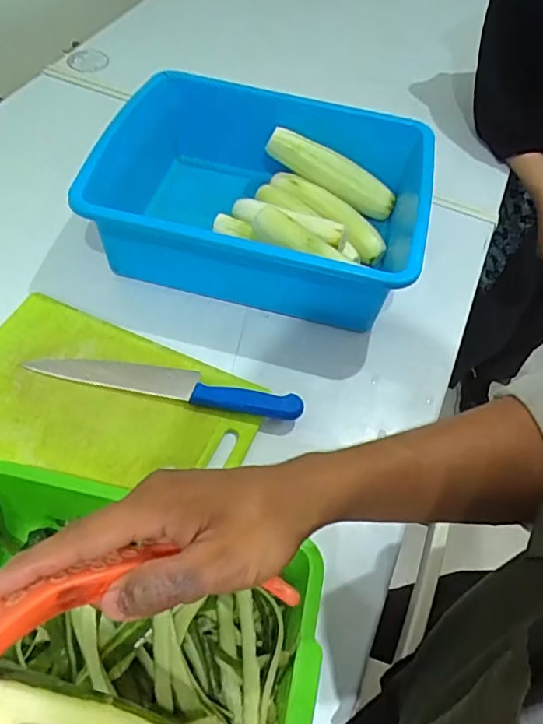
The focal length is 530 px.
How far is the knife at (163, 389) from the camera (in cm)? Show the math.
Edges: (33, 360), (303, 413)
True size parallel to the image plane ~ 30.8 cm
Apparent size = sqrt((303 - 33)**2 + (413 - 360)**2) = 275 px
Distance = focal length * true size / apparent size = 530 * 30.8 / 275 = 59.4 cm
